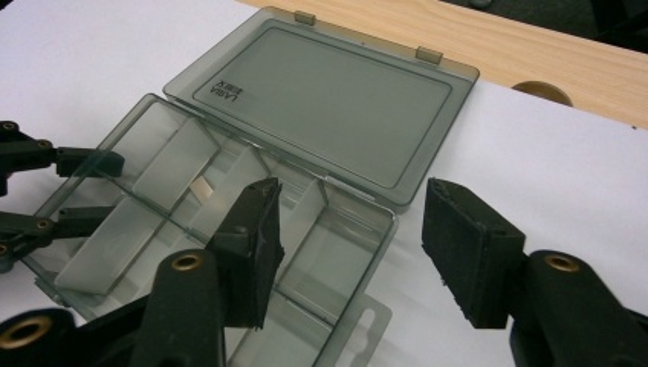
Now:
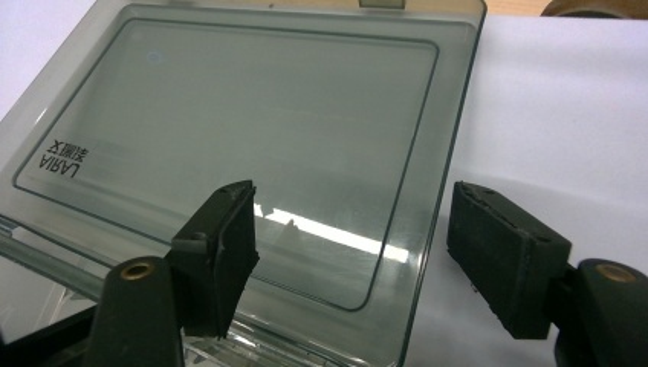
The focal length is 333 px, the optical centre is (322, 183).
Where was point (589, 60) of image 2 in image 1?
[522, 112]
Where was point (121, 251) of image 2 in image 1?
[250, 147]
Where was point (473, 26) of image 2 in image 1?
[471, 83]
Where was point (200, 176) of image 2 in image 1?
[307, 119]
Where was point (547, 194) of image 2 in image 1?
[489, 167]
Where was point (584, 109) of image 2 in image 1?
[515, 133]
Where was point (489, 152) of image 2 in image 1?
[465, 142]
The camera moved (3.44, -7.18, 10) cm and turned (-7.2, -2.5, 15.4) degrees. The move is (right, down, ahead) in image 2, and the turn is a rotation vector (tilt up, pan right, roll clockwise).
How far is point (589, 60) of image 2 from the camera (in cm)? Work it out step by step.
In image 1: (522, 112)
Lens distortion: small
Corrected for the turn = (522, 112) rotated by (7.2, 2.5, -15.4) degrees = (518, 7)
Parallax in x = 518 − 589 = -71 px
Pixels from centre = 518 − 322 = 196 px
Depth = (focal length × move right − pixels from centre × move ahead) ÷ parallax = (333 × 3.44 − 196 × 10) ÷ (-71) = (1145.52 − 1960) ÷ (-71) = -814.48 ÷ (-71) = 11.5 cm
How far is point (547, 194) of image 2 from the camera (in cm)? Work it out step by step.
In image 1: (489, 167)
Lens distortion: small
Corrected for the turn = (489, 167) rotated by (7.2, 2.5, -15.4) degrees = (495, 76)
Parallax in y = 76 − 194 = -118 px
Pixels from centre = 76 − 183 = -107 px
Depth = (focal length × move down − pixels from centre × move ahead) ÷ parallax = (333 × (-7.18) − (-107) × 10) ÷ (-118) = (-2390.94 − (-1070)) ÷ (-118) = -1320.94 ÷ (-118) = 11.2 cm
